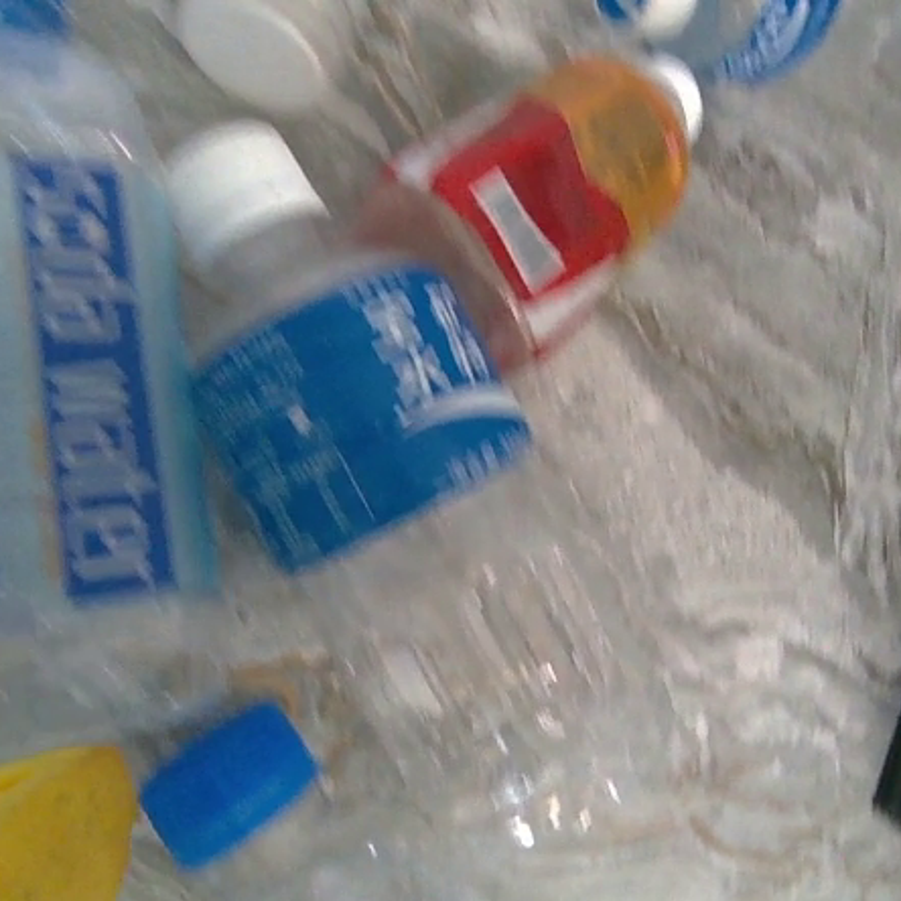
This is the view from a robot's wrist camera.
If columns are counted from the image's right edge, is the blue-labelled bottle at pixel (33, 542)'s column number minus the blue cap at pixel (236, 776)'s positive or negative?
Positive
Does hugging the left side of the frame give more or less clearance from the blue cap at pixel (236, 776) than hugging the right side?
Less
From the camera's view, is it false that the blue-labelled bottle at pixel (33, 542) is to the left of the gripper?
No
